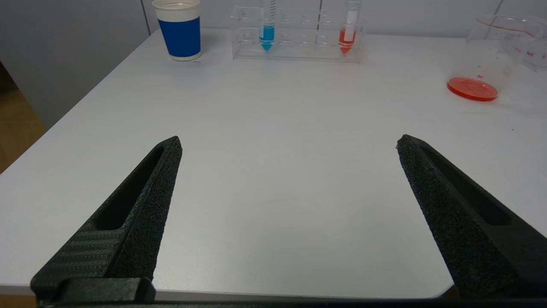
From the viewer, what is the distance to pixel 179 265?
22.0 cm

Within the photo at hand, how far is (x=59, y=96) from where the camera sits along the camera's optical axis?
843 millimetres

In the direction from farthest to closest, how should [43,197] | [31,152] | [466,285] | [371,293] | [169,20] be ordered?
[169,20]
[31,152]
[43,197]
[371,293]
[466,285]

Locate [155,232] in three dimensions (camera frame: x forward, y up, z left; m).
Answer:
(0.089, -0.026, 0.037)

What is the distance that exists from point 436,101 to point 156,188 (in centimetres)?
45.1

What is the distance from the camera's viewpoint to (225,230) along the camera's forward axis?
0.245m

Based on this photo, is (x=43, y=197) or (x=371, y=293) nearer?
(x=371, y=293)

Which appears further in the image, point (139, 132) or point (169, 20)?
point (169, 20)

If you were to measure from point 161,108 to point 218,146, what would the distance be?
121 mm

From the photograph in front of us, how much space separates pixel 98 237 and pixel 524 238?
0.108m

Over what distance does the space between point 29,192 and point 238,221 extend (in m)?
0.215

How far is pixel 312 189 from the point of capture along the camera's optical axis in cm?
28.2

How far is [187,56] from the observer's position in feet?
1.643

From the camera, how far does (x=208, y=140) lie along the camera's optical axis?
33.6 cm

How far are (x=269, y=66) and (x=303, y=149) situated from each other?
231 millimetres

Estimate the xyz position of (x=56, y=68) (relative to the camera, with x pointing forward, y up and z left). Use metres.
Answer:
(0.775, 0.236, 0.608)

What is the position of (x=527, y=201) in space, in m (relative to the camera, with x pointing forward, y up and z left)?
(0.276, -0.050, -0.260)

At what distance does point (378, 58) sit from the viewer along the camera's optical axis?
1.773ft

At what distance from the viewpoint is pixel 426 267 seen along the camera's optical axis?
223mm

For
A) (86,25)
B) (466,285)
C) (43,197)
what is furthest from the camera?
(86,25)

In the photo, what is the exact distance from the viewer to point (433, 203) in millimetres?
94

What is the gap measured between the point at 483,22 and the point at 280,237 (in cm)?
43.3

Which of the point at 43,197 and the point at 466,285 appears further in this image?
the point at 43,197
